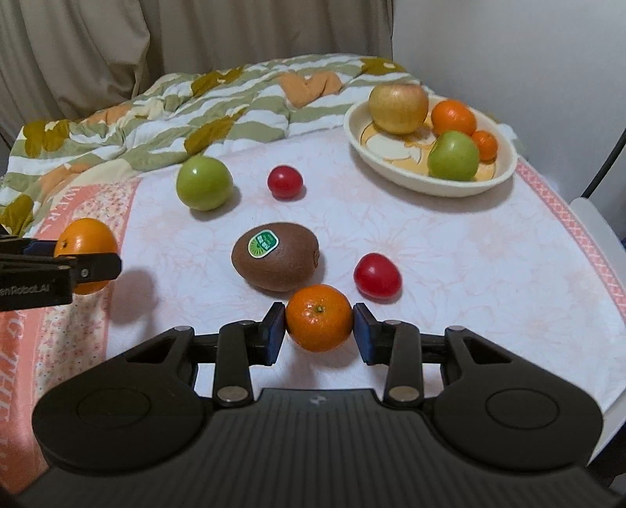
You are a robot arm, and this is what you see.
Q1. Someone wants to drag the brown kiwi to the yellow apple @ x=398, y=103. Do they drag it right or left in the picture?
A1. right

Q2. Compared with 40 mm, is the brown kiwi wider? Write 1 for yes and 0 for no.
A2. 1

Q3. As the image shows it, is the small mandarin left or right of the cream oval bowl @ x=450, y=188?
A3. left

